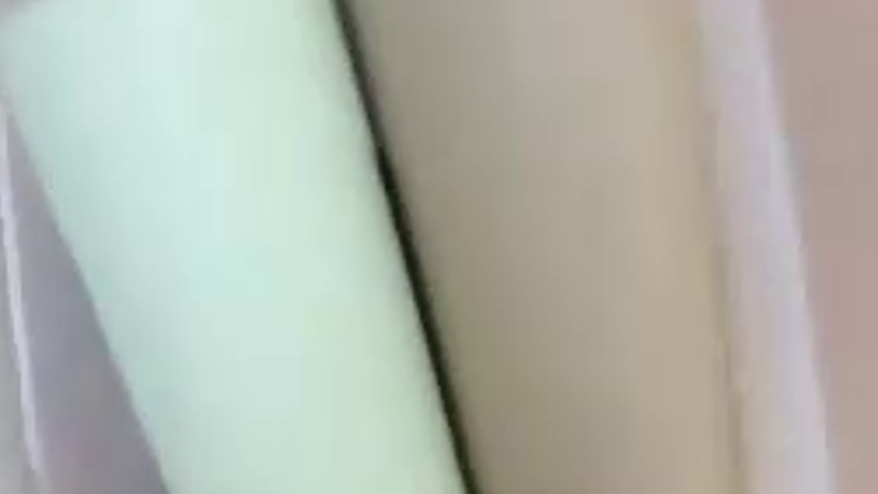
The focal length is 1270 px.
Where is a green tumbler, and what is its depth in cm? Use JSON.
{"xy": [225, 275], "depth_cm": 26.1}
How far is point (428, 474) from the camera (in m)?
0.273
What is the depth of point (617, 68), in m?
0.264
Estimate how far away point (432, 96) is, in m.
0.272
